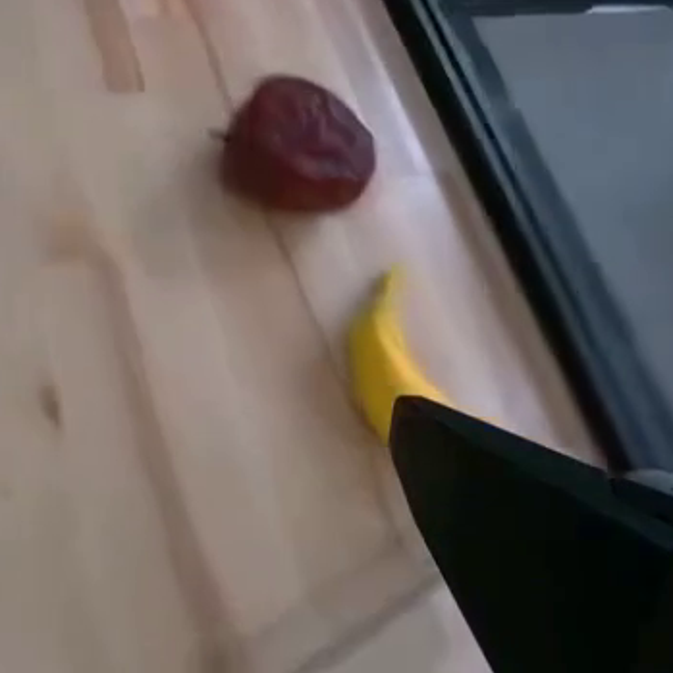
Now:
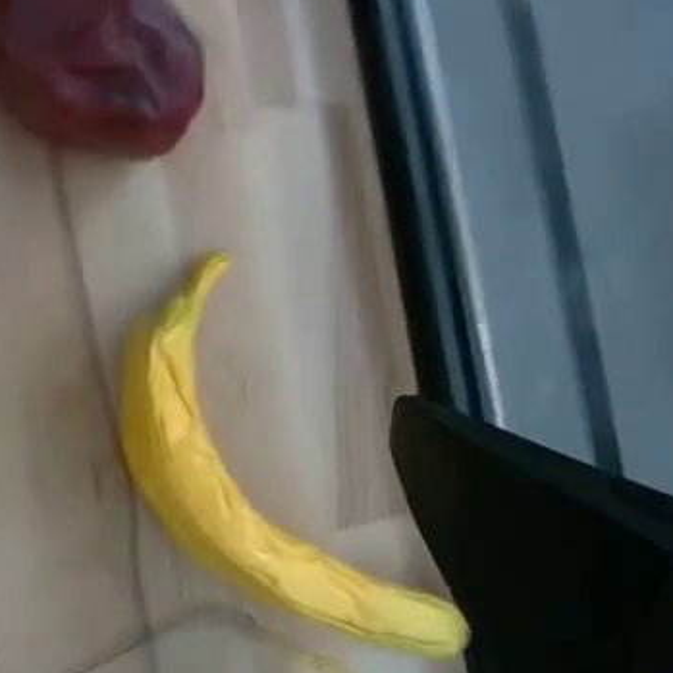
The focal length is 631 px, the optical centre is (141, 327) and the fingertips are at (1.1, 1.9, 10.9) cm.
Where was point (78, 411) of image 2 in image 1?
[321, 385]
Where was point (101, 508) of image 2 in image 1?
[349, 452]
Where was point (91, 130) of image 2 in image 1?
[315, 191]
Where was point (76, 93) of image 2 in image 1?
[310, 166]
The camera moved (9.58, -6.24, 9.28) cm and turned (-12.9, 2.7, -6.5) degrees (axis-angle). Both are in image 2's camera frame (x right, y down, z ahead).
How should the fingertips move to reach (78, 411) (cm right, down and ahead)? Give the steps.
In image 1: (321, 385)
Lens distortion: small
Without the rotation = (321, 385) rotated by (12.9, -2.7, 6.5) degrees = (290, 261)
Shift in x = 290 - 78 = 212 px
Pixels from centre = 290 - 141 = 149 px
Depth = (focal length × move right - pixels from centre × move ahead) / shift = (631 × 9.58 - 149 × 9.28) / 212 = (6044.98 - 1382.72) / 212 = 4662.26 / 212 = 22.0 cm
Right of the camera = (x - centre x) × depth / focal length = (78 - 141) × 22.0 / 631 = -2.2 cm
Down from the camera = (y - centre y) × depth / focal length = (411 - 327) × 22.0 / 631 = 2.9 cm
Offset = (right, down, depth) - fingertips = (-2.2, 2.9, 22.0) - (1.1, 1.9, 10.9) = (-3.3, 1.0, 11.1) cm
Is that point where the fingertips would close? no
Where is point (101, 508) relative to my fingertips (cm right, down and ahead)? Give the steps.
In image 1: (349, 452)
Lens distortion: small
Without the rotation = (349, 452) rotated by (12.9, -2.7, 6.5) degrees = (305, 328)
Shift in x = 305 - 101 = 204 px
Pixels from centre = 305 - 141 = 164 px
Depth = (focal length × move right - pixels from centre × move ahead) / shift = (631 × 9.58 - 164 × 9.28) / 204 = (6044.98 - 1521.92) / 204 = 4523.06 / 204 = 22.2 cm
Right of the camera = (x - centre x) × depth / focal length = (101 - 141) × 22.2 / 631 = -1.4 cm
Down from the camera = (y - centre y) × depth / focal length = (508 - 327) × 22.2 / 631 = 6.4 cm
Offset = (right, down, depth) - fingertips = (-1.4, 6.4, 22.2) - (1.1, 1.9, 10.9) = (-2.5, 4.5, 11.3) cm
Is that point where the fingertips would close? no
